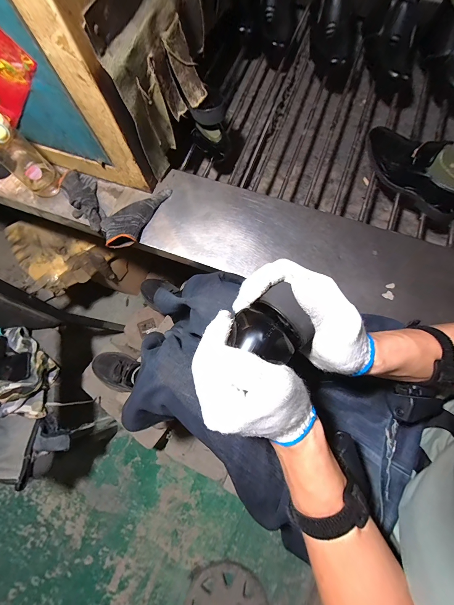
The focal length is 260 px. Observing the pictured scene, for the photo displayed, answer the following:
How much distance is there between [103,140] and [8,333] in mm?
636

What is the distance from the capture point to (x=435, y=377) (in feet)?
1.007

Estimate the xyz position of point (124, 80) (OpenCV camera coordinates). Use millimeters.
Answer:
(-160, -347, 401)

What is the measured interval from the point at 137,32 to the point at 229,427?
0.570 metres

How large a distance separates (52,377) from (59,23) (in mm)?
796

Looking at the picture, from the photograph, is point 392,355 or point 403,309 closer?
point 392,355

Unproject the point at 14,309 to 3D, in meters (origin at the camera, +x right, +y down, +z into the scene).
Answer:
(-0.563, 0.016, 0.698)

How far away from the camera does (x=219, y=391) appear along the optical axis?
238 mm

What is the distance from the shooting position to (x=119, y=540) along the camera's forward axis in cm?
103.3

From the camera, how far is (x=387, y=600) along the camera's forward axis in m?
0.246

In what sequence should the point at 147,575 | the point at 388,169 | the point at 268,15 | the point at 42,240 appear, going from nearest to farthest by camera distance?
the point at 388,169 < the point at 268,15 < the point at 42,240 < the point at 147,575

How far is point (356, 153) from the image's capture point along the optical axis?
2.520 ft

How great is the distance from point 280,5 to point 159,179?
621 mm

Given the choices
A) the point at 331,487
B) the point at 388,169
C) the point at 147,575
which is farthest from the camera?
the point at 147,575

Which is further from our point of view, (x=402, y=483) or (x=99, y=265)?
(x=99, y=265)

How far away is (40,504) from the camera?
108.5 cm

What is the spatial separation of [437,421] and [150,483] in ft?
3.600

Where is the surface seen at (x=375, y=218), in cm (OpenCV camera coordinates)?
(41.7, -23.7, 73.4)

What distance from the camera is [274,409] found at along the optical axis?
22.0 centimetres

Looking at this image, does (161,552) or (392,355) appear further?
(161,552)

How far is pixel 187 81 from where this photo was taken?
0.524 metres

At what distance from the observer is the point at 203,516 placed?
1051mm

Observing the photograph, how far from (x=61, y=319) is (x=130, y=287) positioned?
37.5cm
